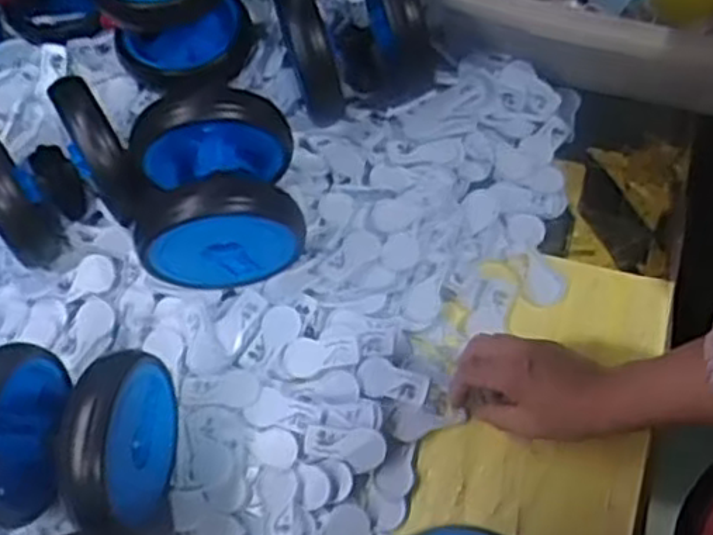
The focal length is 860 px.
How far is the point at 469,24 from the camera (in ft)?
2.590

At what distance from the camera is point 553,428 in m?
0.644

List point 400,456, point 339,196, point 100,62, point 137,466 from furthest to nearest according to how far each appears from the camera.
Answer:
point 100,62 → point 339,196 → point 400,456 → point 137,466

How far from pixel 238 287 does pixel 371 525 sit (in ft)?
0.750

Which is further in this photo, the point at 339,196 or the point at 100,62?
the point at 100,62

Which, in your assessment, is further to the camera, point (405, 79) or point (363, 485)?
point (405, 79)

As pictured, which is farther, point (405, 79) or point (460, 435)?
point (405, 79)

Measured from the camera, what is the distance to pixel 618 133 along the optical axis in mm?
830

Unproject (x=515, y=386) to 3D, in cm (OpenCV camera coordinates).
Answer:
(12.0, 8.9, 64.4)

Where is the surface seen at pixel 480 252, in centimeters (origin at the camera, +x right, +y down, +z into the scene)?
(11.3, -1.3, 77.5)

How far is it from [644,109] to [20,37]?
64.9cm

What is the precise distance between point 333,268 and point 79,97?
0.846ft

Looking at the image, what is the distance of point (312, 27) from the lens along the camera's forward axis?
0.753m

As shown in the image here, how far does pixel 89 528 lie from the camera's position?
0.575 metres

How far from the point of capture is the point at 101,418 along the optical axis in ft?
1.992

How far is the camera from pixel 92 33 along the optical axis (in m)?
0.911

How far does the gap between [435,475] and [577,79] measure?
1.295 ft

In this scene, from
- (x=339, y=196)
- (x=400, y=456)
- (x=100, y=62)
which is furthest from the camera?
(x=100, y=62)

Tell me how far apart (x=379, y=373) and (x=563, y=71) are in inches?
13.22

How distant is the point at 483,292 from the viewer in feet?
2.484

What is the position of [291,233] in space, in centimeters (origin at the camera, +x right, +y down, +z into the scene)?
(-5.0, -2.7, 67.9)

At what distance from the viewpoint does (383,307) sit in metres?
0.748

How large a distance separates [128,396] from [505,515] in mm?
301
